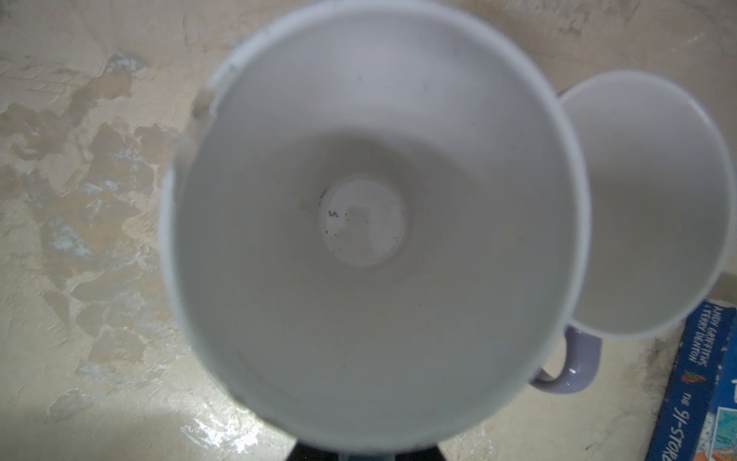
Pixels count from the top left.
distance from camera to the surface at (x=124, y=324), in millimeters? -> 154 millimeters.
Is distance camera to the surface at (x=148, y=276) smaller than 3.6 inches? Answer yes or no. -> No.
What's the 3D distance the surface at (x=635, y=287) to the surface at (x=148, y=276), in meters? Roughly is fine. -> 0.24 meters.
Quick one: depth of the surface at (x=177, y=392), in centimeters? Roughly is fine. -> 16 centimeters.
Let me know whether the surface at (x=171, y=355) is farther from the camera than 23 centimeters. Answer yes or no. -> No.
